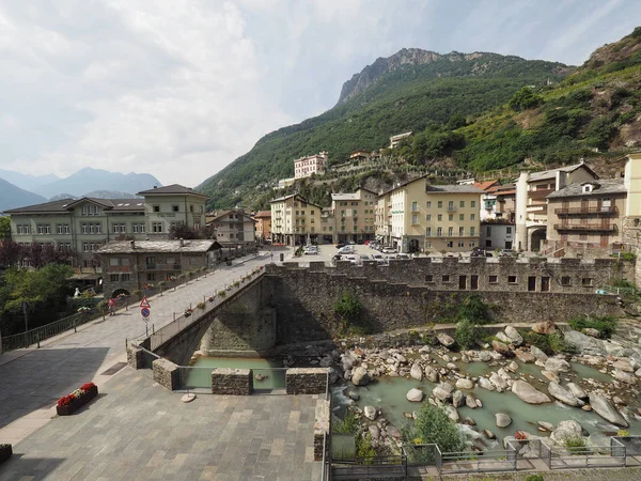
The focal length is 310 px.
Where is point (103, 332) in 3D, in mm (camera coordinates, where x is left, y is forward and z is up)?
(11901, 16938, -5059)

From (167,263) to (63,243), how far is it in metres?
27.8

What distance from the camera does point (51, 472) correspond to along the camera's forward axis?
7.20 metres

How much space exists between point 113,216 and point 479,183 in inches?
2894

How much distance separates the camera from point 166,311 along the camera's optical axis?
1998 cm

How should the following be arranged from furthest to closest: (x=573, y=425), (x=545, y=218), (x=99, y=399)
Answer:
(x=545, y=218), (x=573, y=425), (x=99, y=399)

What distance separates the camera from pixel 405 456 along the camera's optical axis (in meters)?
9.54

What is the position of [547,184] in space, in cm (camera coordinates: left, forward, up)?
(-3373, 4597, 833)

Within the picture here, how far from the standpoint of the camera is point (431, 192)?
1976 inches

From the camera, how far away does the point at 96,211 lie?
4988cm

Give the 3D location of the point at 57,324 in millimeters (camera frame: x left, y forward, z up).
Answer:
(14549, 17094, -4633)

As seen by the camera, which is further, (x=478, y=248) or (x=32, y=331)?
(x=478, y=248)

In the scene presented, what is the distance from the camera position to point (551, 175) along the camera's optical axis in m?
44.9

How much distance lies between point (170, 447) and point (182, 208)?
45482 mm

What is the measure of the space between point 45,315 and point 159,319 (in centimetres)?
2370

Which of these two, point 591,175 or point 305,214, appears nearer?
point 591,175

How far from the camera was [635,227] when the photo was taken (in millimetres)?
31828

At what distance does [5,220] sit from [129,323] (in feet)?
218

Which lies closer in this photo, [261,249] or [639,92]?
[261,249]

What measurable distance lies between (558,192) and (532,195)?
7.12m

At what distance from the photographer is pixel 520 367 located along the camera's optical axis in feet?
83.8

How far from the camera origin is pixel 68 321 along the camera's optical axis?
18.0 metres

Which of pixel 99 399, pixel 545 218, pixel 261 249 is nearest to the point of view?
pixel 99 399
